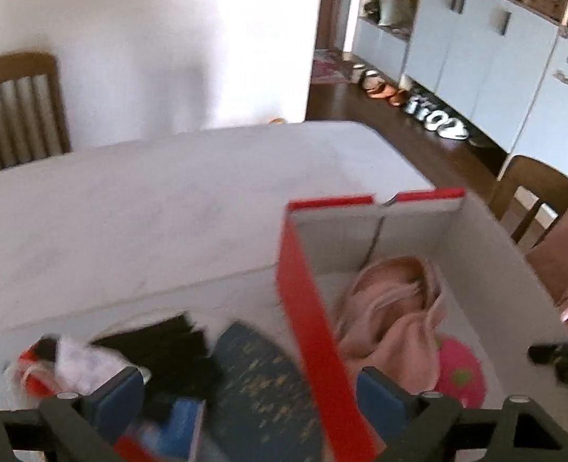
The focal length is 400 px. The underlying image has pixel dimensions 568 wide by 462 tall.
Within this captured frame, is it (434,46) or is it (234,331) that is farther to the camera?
(434,46)

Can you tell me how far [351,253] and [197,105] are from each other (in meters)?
1.07

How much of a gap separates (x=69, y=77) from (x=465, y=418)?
4.177ft

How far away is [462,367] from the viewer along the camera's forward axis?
0.28 metres

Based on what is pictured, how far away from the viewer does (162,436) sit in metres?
0.27

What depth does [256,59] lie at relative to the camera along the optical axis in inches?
50.15

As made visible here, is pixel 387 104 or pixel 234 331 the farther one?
pixel 387 104

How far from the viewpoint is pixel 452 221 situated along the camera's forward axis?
16.48 inches

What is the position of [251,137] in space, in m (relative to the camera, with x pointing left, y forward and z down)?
(0.050, 0.614, -0.147)

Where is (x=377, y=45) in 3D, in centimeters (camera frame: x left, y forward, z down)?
(-71.3, 271.5, -139.8)

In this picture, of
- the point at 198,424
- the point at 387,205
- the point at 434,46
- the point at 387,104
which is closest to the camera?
the point at 198,424

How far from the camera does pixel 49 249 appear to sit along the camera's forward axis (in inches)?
16.34

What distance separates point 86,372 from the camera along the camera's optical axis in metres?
0.25

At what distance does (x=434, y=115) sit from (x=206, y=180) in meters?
2.21

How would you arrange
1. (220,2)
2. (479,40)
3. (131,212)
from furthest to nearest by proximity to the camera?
1. (479,40)
2. (220,2)
3. (131,212)

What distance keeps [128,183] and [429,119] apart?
2263 millimetres

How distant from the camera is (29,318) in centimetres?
34.7

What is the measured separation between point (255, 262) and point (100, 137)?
1.02 m

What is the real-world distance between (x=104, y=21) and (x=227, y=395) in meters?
1.10

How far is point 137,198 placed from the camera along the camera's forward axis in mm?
491

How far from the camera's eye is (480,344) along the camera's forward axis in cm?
38.3

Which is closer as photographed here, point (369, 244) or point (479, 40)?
point (369, 244)

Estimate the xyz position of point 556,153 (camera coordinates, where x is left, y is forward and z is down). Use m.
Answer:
(-1.370, 1.647, -0.430)
